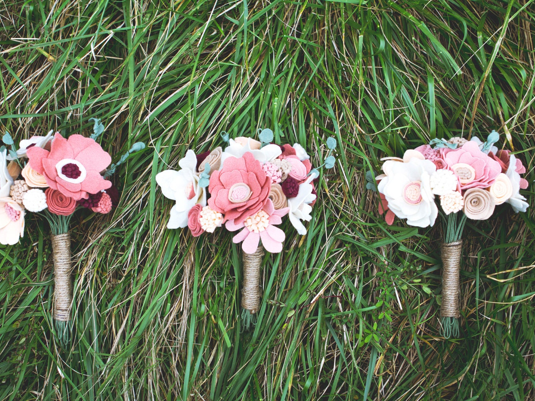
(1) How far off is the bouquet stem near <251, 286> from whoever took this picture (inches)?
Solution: 28.1 in
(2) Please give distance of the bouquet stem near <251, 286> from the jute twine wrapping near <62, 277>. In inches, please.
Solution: 9.9 in
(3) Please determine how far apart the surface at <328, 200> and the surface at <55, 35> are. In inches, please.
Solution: 16.9 in
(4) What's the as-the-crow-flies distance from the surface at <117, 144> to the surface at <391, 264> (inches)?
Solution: 15.8 in
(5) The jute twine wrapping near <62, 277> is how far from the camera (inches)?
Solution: 28.8 in
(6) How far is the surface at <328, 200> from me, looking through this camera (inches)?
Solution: 29.0 in
